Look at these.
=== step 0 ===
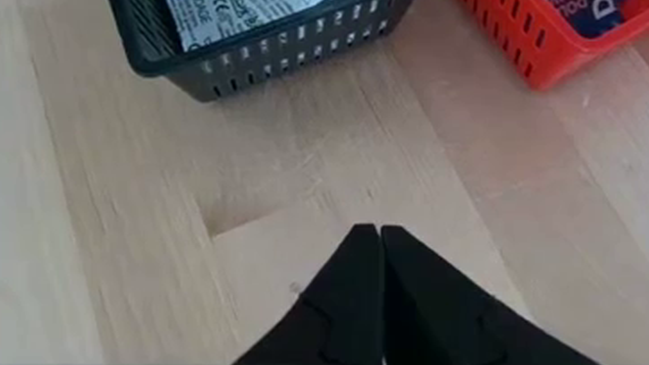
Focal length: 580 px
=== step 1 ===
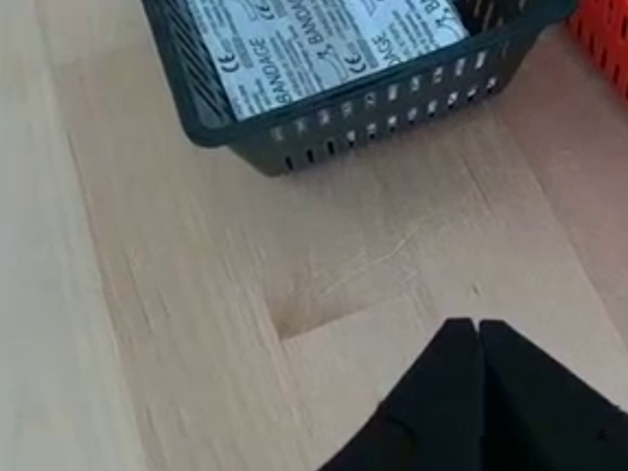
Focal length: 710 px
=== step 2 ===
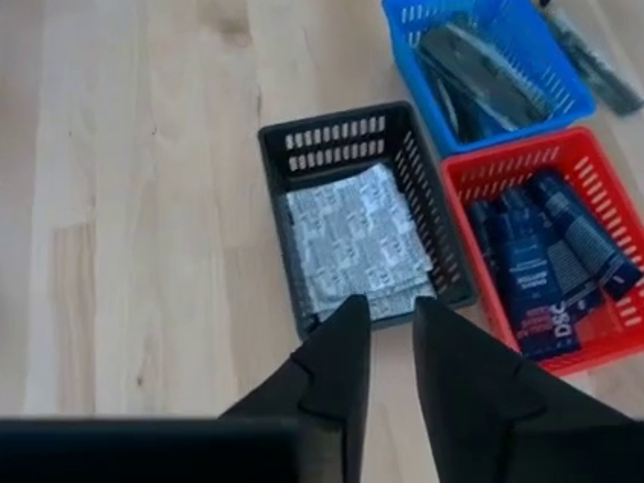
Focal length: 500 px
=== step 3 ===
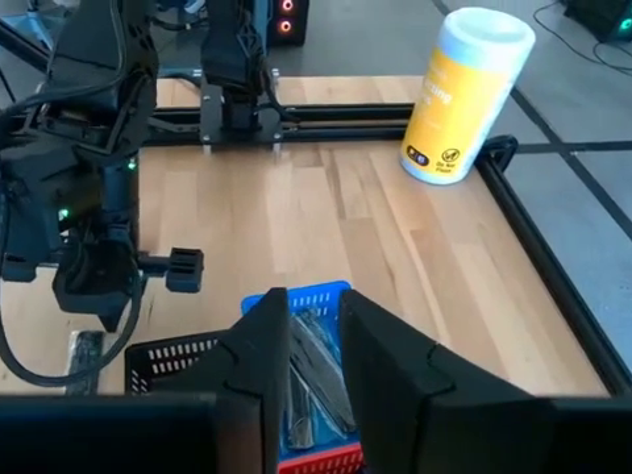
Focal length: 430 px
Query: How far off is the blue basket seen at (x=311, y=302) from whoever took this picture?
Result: 45.1 centimeters
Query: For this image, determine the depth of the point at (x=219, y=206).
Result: 57.4 centimeters
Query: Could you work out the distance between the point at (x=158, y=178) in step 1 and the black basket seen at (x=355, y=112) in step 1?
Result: 7.9 centimeters
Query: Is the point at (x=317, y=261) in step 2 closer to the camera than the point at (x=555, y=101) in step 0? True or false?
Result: False
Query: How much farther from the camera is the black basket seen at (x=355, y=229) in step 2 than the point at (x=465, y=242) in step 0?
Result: 14.6 centimeters
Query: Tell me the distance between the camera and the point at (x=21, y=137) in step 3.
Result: 27.9 centimeters
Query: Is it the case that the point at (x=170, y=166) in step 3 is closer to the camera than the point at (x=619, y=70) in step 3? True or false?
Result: True
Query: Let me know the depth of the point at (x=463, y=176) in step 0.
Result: 21.9 centimeters
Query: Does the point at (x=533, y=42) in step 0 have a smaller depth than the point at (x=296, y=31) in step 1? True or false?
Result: True
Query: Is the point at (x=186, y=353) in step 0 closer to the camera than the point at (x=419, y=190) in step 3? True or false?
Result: True
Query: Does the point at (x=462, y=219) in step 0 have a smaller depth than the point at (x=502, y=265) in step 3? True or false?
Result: True
